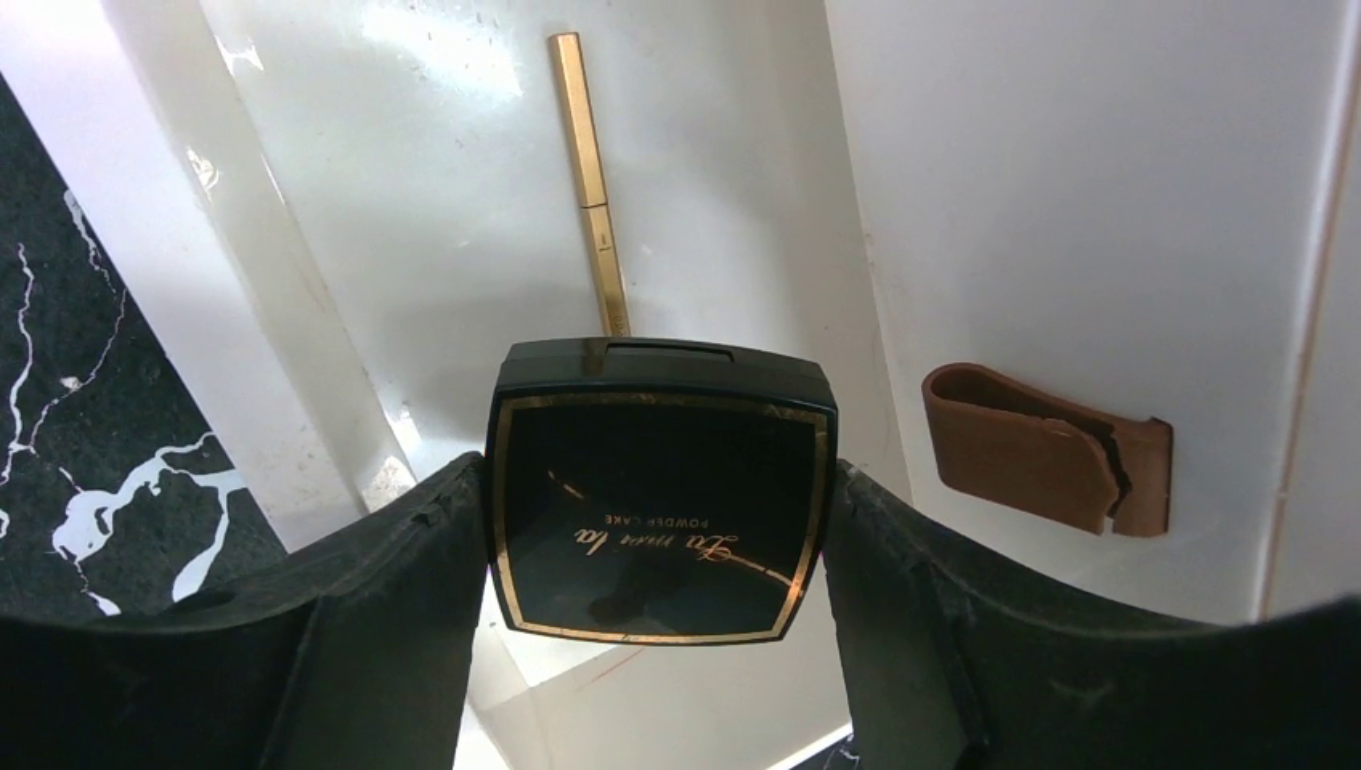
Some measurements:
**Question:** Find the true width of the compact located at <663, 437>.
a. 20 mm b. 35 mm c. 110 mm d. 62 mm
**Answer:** d

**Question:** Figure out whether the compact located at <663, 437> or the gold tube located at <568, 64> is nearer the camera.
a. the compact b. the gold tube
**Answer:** a

